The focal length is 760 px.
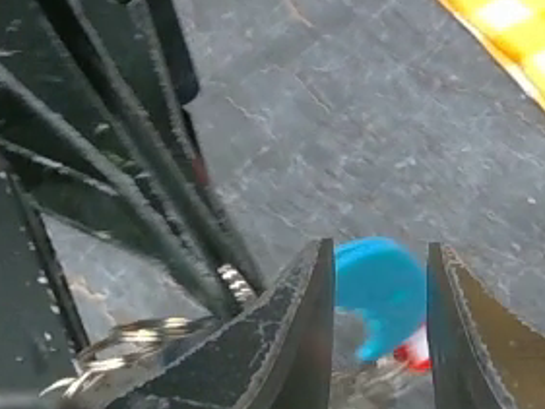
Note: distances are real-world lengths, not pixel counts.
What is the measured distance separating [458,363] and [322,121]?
1.045 ft

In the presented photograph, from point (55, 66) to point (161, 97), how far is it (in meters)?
0.024

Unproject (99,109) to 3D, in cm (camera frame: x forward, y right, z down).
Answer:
(17.6, -3.8, -2.2)

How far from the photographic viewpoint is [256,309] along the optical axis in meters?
0.111

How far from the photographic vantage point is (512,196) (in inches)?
14.29

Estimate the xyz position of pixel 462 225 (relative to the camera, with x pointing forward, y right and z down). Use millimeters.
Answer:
(363, 93, 10)

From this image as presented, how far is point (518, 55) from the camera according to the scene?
392 millimetres

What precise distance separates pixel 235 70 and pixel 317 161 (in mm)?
83

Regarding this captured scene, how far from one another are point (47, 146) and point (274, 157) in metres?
0.214

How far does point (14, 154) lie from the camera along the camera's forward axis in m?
0.212

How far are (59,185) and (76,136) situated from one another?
4.6 cm

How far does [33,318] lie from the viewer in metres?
0.398

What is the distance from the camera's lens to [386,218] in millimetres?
376

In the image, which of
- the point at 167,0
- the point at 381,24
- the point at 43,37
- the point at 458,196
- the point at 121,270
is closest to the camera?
the point at 43,37

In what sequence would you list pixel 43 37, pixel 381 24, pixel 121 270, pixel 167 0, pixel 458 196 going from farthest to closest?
1. pixel 381 24
2. pixel 121 270
3. pixel 458 196
4. pixel 167 0
5. pixel 43 37

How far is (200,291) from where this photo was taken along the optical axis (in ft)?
0.601

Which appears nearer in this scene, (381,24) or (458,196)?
(458,196)

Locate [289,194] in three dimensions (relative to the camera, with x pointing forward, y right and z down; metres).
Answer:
(0.396, 0.010, -0.005)

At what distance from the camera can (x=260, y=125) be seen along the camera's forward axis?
42.1 cm

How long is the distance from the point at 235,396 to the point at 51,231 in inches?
14.15

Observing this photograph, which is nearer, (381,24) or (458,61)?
(458,61)

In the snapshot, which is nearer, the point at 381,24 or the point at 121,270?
the point at 121,270

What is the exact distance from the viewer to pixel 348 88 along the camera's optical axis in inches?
16.46
